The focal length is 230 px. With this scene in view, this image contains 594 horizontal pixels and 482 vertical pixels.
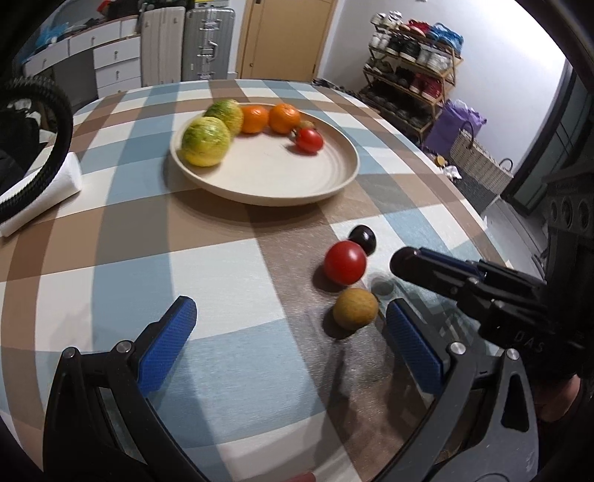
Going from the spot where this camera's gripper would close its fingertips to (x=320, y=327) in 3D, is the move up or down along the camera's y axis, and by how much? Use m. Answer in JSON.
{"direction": "down", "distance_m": 0.030}

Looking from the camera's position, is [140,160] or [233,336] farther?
[140,160]

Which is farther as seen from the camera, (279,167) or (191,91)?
(191,91)

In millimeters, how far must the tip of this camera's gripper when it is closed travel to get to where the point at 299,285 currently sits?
37

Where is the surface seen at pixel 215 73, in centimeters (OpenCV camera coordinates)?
(-56.6, -119.4, 132.9)

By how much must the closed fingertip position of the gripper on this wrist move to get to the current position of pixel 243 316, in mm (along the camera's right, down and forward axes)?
(-32, 20, 12)

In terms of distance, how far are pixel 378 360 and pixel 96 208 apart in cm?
28.4

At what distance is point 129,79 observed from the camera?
103.5 centimetres

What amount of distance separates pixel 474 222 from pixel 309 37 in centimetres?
272.0

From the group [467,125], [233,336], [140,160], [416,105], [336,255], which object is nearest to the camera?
[233,336]

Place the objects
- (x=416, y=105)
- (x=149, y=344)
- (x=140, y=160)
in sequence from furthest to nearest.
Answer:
(x=416, y=105)
(x=140, y=160)
(x=149, y=344)

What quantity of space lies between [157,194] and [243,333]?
0.15 meters

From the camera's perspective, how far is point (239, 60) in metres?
1.82

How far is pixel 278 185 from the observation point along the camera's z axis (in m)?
0.23

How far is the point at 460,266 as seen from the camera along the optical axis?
0.13m

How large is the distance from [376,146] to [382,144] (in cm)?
2.4

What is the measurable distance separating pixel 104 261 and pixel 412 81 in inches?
78.09

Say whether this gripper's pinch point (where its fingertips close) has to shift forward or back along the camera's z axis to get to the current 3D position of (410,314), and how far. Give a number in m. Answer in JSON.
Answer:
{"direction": "back", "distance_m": 0.042}

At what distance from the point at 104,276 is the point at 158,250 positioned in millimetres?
52

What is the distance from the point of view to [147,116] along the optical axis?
0.29 m

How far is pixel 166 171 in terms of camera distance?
0.708 feet

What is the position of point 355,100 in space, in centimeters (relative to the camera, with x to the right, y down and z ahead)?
(18.2, -37.9, 55.2)

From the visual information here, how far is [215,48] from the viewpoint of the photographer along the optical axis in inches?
45.27

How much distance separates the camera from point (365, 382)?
126 mm

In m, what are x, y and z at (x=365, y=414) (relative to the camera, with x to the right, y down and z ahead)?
(0.049, 0.120, 0.111)

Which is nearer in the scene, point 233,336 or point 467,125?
point 233,336

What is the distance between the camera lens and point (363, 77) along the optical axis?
1.91 metres
